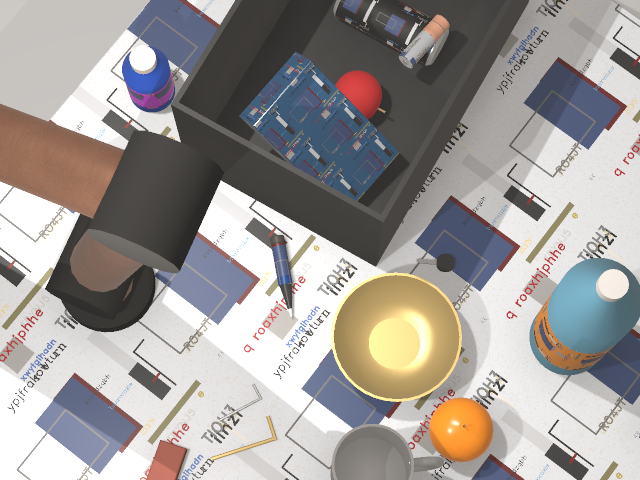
is the bowl at (396, 337) closer than 290 centimetres to the camera Yes
What distance separates the bottle at (585, 316) from the camera? Roughly is fine. Say it as you would aloud. One hundred sixty-nine centimetres
Along the viewing direction, how far away is the key at (440, 262)? Roughly is fine. Say it as you would aloud. One hundred ninety-seven centimetres
How far away does the marker at (282, 269) sit from the point where this was shot? Roughly is fine. Say it as you would aloud. One hundred ninety-five centimetres
How much distance separates the camera from pixel (580, 154)? Roughly is fine. Say it as you would aloud. Two hundred centimetres
